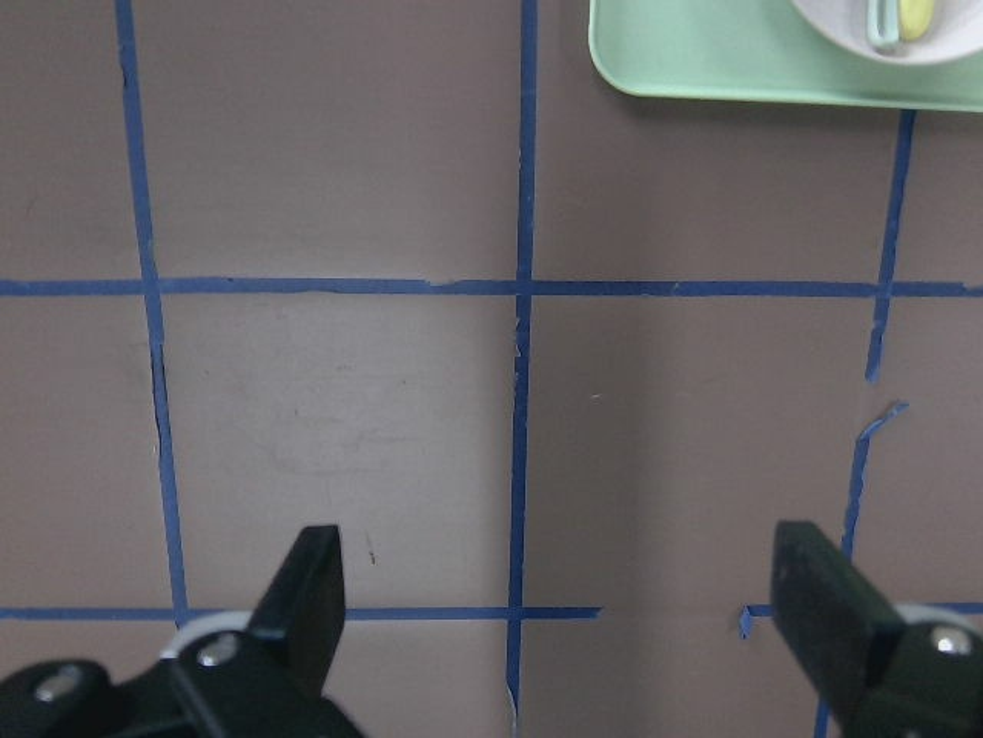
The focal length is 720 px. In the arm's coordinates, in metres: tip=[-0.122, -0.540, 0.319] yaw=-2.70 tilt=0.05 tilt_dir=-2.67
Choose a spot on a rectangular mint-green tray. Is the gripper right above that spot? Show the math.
Rectangular mint-green tray: at (708, 49)
Spot straight below the gripper: (506, 327)
Gap right in the image ~ 0.126 m
Gap up in the image ~ 0.167 m
Image right, in the arm's axes = (cos(yaw), sin(yaw)) = (cos(-2.70), sin(-2.70)) = (-0.904, -0.427)
Image up, in the arm's axes = (-sin(yaw), cos(yaw)) = (0.427, -0.904)
Move = gap right * image right + gap up * image up = 0.126 * (-0.904, -0.427) + 0.167 * (0.427, -0.904) = (-0.043, -0.205) m
New position = tip + move = (-0.122, -0.540) + (-0.043, -0.205) = (-0.165, -0.745) m
Length of the move = sqrt((-0.043)**2 + (-0.205)**2) = 0.209 m
Lined up (within 0.02 m)? 0.209 >= 0.02, so no
